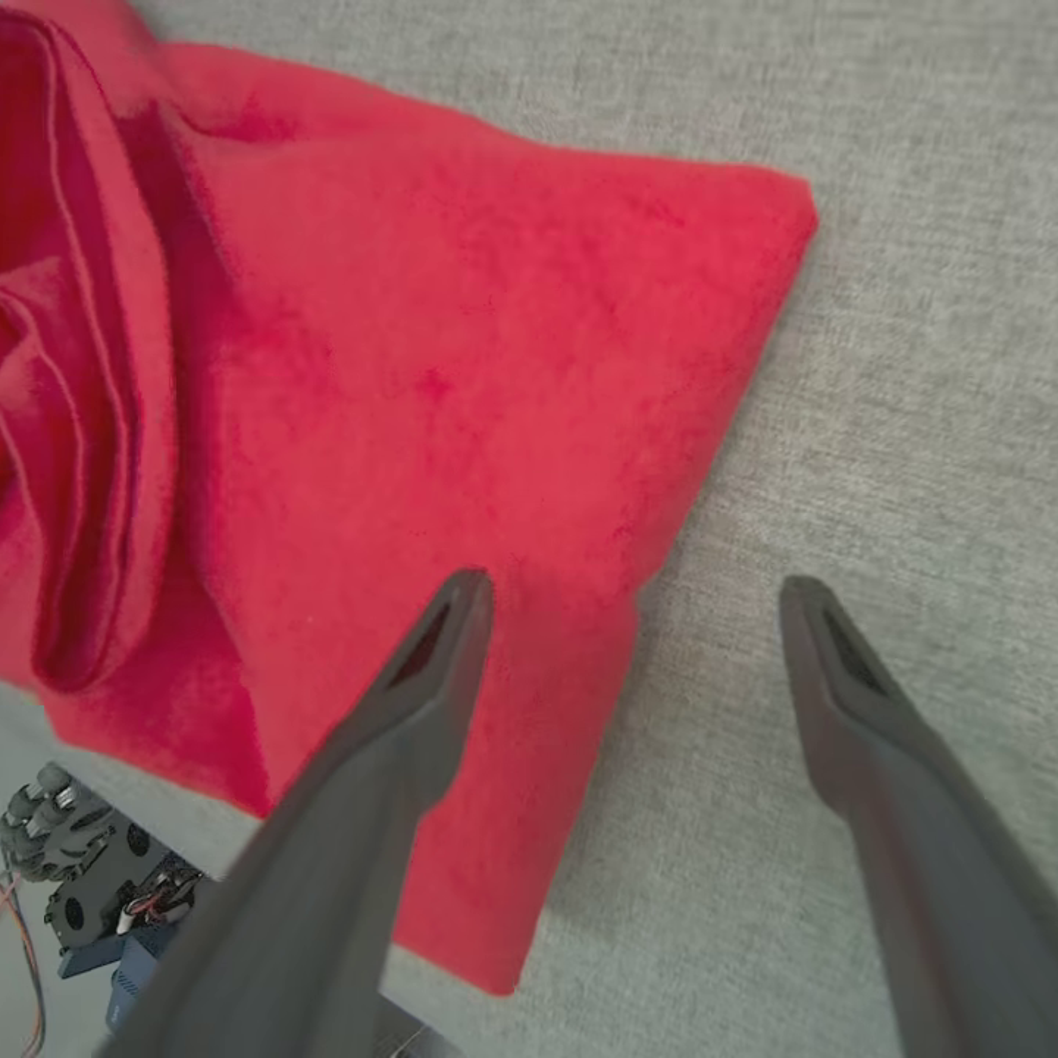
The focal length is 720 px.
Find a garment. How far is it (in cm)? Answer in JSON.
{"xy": [337, 340], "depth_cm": 14.7}
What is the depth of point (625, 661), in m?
0.135
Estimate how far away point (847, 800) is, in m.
0.080
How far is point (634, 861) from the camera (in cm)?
14.6
